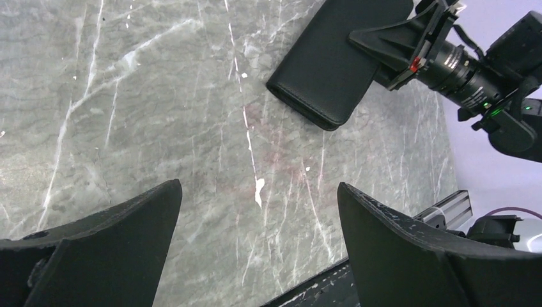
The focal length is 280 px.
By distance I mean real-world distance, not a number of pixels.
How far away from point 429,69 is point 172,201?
35.2 centimetres

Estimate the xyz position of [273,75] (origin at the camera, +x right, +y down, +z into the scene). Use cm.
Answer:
(0.4, -9.6, 32.9)

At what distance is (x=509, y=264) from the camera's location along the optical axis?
1.72 inches

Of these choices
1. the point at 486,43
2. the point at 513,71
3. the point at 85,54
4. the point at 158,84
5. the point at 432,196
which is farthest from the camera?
the point at 486,43

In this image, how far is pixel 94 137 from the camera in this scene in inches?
8.63

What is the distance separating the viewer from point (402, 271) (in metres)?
0.077

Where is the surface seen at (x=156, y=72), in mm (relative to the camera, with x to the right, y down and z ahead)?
(-106, -77, 256)

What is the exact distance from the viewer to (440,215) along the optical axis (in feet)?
1.924

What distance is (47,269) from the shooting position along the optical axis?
0.197 ft

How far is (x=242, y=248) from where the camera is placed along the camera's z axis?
29.0 cm

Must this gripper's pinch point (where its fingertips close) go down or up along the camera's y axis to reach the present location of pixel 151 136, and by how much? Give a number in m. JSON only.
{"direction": "up", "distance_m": 0.034}

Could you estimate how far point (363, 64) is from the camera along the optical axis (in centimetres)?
35.2

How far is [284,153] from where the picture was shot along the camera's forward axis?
1.120 ft

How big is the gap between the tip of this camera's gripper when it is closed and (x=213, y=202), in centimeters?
14.0

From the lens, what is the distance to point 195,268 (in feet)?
0.843

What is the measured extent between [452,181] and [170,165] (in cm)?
68.0

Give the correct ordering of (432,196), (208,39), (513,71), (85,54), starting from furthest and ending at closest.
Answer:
(432,196), (513,71), (208,39), (85,54)

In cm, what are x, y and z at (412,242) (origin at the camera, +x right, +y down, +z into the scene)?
(3.8, 2.3, 7.3)

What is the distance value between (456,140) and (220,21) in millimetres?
676

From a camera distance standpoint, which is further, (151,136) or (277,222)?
(277,222)

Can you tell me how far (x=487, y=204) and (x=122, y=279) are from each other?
0.839 metres

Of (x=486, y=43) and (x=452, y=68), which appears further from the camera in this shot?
(x=486, y=43)

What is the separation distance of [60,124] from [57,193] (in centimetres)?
5.2

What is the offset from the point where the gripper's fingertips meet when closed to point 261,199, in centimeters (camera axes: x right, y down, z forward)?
(-0.4, 3.3, 16.2)

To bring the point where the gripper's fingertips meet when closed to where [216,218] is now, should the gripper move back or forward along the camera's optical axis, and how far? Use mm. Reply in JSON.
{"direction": "forward", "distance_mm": 127}

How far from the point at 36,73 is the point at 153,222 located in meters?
0.176

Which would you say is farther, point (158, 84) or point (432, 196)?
point (432, 196)
